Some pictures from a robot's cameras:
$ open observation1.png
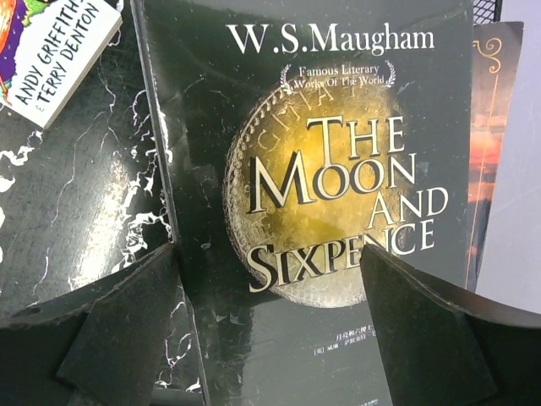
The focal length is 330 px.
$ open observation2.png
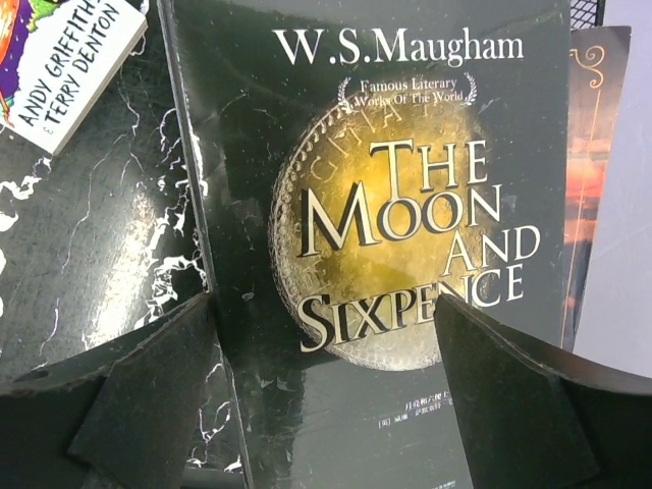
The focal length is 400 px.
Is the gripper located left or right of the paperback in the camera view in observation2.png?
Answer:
left
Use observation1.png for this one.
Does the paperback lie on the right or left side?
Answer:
right
